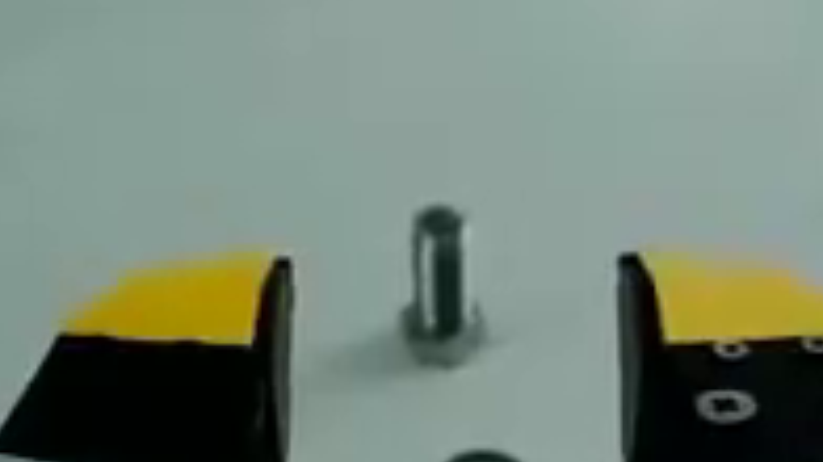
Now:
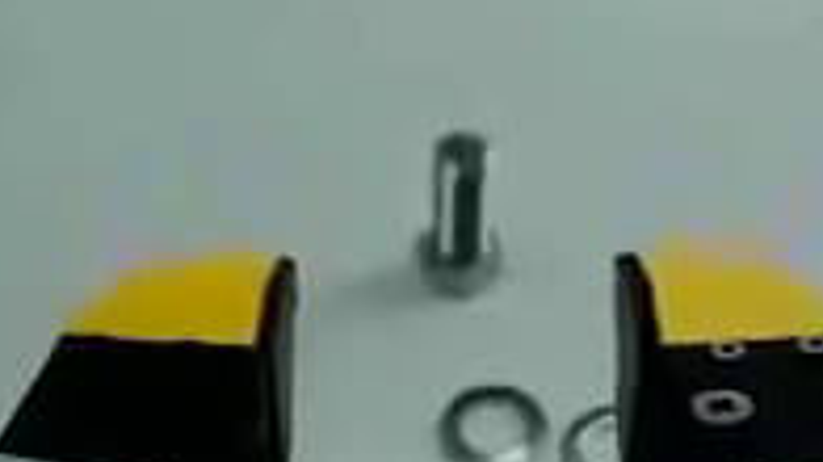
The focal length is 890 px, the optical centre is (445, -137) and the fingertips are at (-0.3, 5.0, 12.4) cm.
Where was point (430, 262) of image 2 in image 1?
[414, 334]
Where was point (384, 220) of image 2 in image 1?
[368, 285]
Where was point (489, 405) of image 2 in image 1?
out of view
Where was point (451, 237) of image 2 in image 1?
[433, 309]
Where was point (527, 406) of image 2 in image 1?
out of view
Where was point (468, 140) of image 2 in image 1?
[445, 215]
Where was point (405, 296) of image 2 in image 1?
[391, 365]
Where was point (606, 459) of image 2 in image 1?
out of view
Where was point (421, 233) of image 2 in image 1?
[404, 306]
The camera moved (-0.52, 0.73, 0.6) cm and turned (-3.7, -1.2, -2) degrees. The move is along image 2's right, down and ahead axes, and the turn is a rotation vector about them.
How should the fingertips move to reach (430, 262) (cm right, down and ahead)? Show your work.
Match in image 1: (414, 334)
Lens distortion: too large to triangulate
Depth by eye ≈ 30.5 cm
Right of the camera ≈ -0.6 cm
Down from the camera ≈ 14.7 cm
Offset = (right, down, depth) − fingertips = (-0.6, 14.7, 30.5) − (-0.3, 5.0, 12.4) = (-0.3, 9.7, 18.1) cm
Between the fingers? no
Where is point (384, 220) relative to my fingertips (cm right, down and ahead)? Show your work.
Match in image 1: (368, 285)
Lens distortion: too large to triangulate
Depth by eye ≈ 33.4 cm
Right of the camera ≈ -2.4 cm
Down from the camera ≈ 14.2 cm
Offset = (right, down, depth) − fingertips = (-2.4, 14.2, 33.4) − (-0.3, 5.0, 12.4) = (-2.1, 9.2, 21.0) cm
Between the fingers? no
